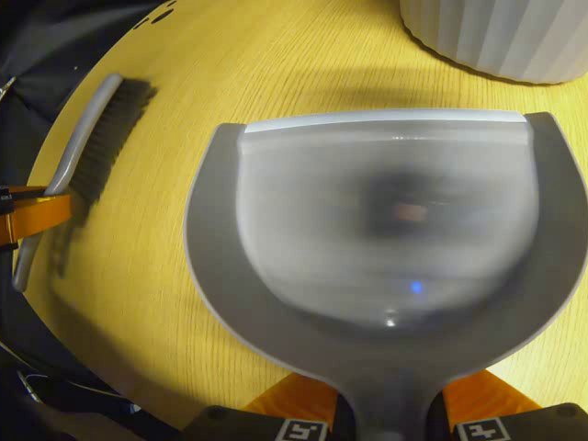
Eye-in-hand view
Q1. What distance is the surface at (522, 235) from the camera at?
A1. The surface at (522, 235) sits about 119 millimeters away.

Q2. Need depth of the dustpan located at (389, 205) from the camera.
A2. Looks like 150 millimeters.

Q3. What's the depth to the surface at (382, 228)?
A3. The depth is 149 millimeters.

Q4. Depth check: which is nearer the camera, the surface at (448, 166) or the surface at (265, 209)?
A4. The surface at (448, 166), by the look of it.

